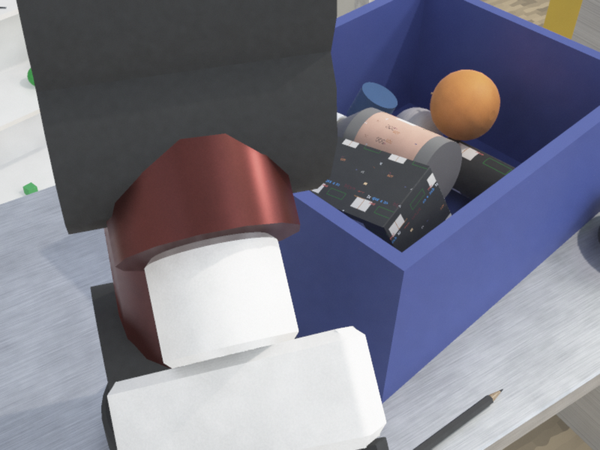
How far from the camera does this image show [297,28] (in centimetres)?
29.9

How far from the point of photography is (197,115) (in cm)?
30.3

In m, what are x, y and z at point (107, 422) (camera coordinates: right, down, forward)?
(-0.156, 0.160, 0.647)

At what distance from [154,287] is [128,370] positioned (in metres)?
0.255

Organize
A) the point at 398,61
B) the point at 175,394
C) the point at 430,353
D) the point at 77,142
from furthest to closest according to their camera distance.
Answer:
the point at 398,61
the point at 430,353
the point at 175,394
the point at 77,142

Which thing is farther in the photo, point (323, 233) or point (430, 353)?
point (430, 353)

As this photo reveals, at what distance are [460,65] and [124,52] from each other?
2.430 ft

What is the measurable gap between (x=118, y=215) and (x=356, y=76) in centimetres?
66.0

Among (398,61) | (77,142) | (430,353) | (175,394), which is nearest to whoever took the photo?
(77,142)

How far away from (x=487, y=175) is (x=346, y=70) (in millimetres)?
202

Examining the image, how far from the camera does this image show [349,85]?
3.073ft

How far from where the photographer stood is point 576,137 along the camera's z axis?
726 millimetres

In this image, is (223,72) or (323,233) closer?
(223,72)

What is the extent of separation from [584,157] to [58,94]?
60.2cm

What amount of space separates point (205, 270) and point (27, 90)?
6.513ft

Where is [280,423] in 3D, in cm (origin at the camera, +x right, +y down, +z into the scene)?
(-0.7, 7.6, 30.7)

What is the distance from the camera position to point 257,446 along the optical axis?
30.9cm

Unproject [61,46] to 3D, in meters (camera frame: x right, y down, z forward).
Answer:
(-0.082, -0.061, 0.274)

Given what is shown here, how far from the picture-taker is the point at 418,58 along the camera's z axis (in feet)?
3.316

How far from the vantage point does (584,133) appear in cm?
73.3

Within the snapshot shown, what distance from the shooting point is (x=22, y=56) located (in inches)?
87.00

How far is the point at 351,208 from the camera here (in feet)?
2.243
